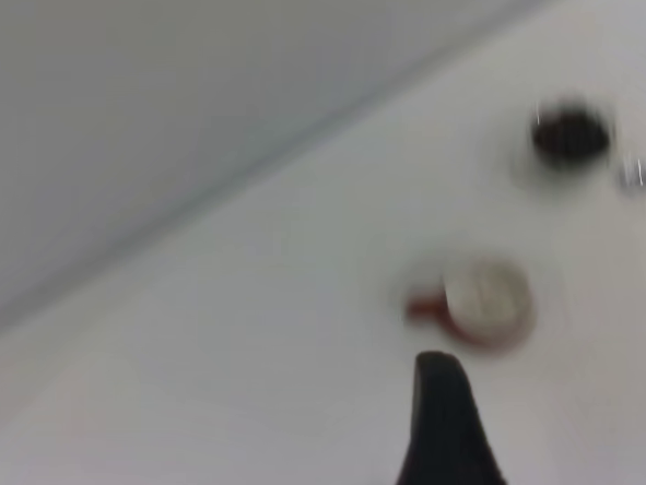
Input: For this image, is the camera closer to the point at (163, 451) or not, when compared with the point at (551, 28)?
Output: yes
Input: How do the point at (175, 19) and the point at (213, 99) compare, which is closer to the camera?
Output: the point at (175, 19)
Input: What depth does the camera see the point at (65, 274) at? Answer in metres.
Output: 0.791 m
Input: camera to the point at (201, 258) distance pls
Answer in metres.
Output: 0.769 m
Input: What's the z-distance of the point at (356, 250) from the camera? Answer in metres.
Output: 0.743 m
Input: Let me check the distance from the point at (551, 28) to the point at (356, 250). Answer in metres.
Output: 0.370 m
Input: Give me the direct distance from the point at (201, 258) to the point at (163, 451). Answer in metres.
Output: 0.214 m
